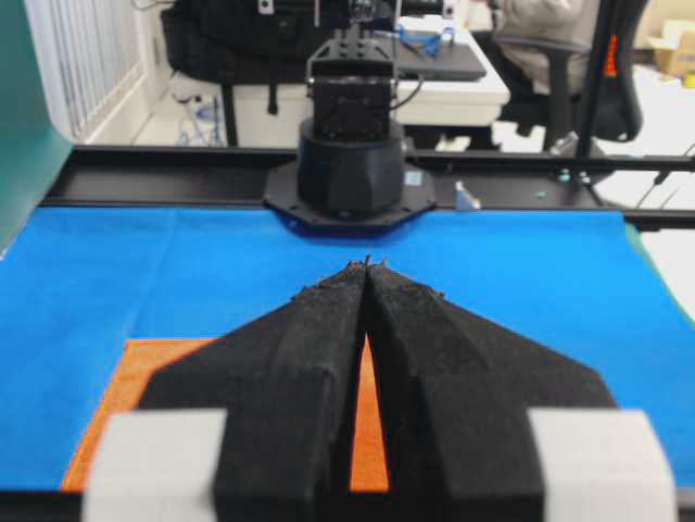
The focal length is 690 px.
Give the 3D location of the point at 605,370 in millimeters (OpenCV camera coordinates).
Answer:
(232, 98, 593)

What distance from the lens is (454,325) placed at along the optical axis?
100mm

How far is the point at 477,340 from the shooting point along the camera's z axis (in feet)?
0.306

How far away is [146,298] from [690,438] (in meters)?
0.491

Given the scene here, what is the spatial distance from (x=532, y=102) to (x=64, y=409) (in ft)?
5.247

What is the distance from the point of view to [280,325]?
99 millimetres

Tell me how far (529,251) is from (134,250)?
437mm

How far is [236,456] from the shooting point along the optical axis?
0.223ft

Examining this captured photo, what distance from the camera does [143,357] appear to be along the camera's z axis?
1.926ft

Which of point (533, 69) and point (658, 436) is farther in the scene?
point (533, 69)

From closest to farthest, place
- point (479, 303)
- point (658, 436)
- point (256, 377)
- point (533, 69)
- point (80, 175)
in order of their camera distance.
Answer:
point (256, 377)
point (658, 436)
point (479, 303)
point (80, 175)
point (533, 69)

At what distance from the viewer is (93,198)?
2.848 feet

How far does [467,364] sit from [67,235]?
0.769m

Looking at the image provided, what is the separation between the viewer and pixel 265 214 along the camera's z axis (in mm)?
836

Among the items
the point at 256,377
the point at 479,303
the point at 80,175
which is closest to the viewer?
the point at 256,377

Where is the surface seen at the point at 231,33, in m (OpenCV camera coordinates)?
(-0.213, -0.460, 1.424)

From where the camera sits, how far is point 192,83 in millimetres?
1501

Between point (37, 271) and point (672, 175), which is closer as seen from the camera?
point (37, 271)

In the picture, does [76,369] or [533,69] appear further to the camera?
[533,69]

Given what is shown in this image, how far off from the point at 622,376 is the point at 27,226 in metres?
0.654

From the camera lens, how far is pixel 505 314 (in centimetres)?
66.2

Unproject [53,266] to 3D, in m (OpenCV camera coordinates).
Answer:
(-0.295, 0.011, 0.724)

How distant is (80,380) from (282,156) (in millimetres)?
472
